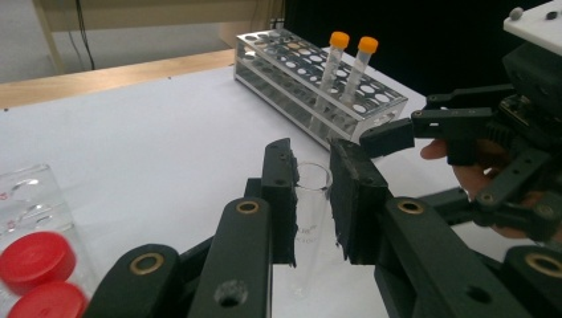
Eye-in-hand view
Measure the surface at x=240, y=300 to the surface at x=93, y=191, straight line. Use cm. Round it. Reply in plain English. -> The actual distance between the surface at x=240, y=300 and the surface at x=93, y=191 is close to 28cm.
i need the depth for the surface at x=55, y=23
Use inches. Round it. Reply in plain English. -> Relative to the camera, the surface at x=55, y=23 sits at a depth of 48in.
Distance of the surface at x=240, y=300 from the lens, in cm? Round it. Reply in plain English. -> The range from the camera to the surface at x=240, y=300 is 5cm.
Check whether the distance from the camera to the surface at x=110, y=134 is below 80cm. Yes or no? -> Yes.
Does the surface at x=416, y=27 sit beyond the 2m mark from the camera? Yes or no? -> No.
